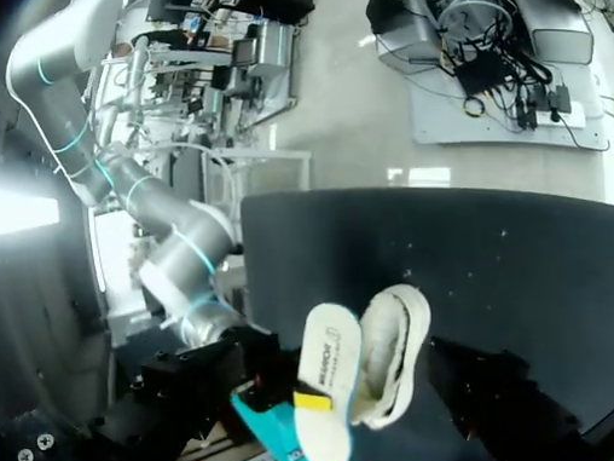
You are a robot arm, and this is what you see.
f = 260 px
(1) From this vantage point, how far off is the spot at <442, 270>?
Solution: roughly 27.5 centimeters
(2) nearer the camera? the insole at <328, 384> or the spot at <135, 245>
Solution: the insole at <328, 384>
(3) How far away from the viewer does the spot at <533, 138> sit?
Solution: roughly 54.8 centimeters
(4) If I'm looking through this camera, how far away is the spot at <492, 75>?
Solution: roughly 59.8 centimeters
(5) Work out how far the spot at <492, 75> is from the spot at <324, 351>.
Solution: roughly 99.3 centimeters
